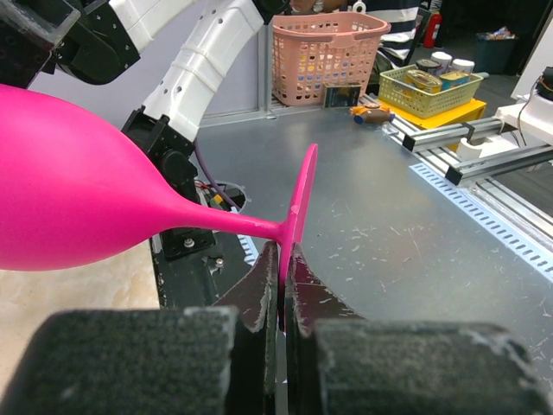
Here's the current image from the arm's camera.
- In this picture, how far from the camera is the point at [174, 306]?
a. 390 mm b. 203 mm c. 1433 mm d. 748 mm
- a.
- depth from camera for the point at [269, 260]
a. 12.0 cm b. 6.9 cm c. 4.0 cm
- a.
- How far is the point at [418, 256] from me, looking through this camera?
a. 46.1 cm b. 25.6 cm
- a.
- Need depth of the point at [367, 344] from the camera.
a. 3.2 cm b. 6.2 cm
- a.
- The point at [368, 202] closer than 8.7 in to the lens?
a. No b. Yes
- a.
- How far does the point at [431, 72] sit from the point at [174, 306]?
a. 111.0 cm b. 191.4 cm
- a.
